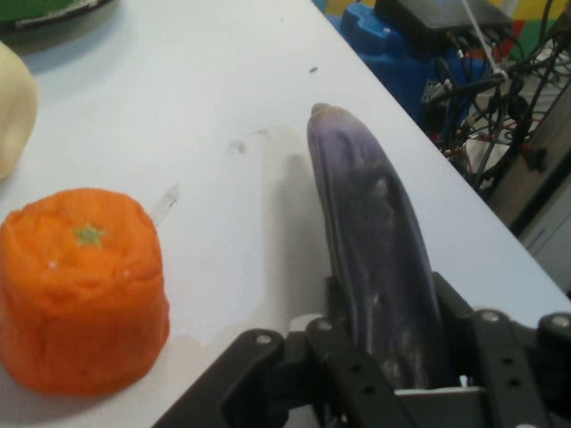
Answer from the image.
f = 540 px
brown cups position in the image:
brown cups not found
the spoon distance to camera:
no spoon in view
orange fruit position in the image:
column 81, row 285
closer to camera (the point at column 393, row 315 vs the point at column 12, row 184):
the point at column 393, row 315
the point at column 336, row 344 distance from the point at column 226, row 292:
10.4 cm
